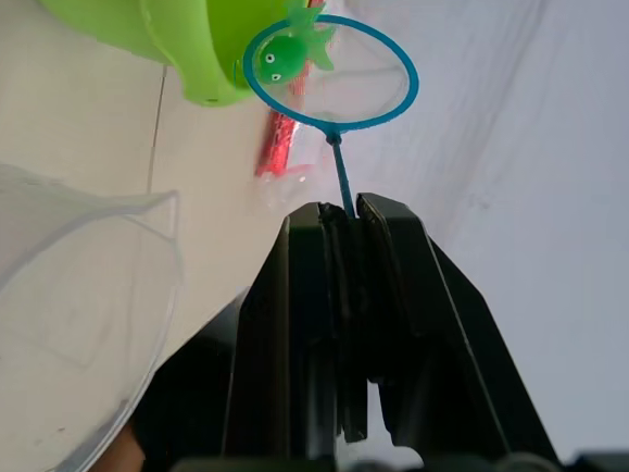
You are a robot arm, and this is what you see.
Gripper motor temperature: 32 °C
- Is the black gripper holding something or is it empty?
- Holding something
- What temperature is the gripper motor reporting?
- 32 °C
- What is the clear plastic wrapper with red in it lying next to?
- It is lying next to the bright green container.
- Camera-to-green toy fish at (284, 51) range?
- 17.4 centimeters
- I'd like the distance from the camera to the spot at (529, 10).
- 59.8 centimeters
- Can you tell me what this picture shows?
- A black gripper holds a small blue-rimmed net with a green toy fish at it, near a bright green container, a clear plastic container and a red item in clear wrapping on a pale surface.
